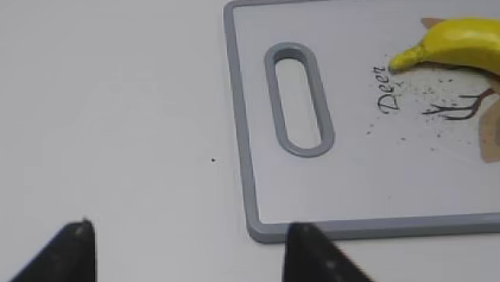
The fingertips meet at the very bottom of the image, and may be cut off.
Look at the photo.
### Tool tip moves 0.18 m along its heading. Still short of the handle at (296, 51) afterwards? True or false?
true

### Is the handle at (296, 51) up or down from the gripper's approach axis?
down

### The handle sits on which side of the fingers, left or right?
right

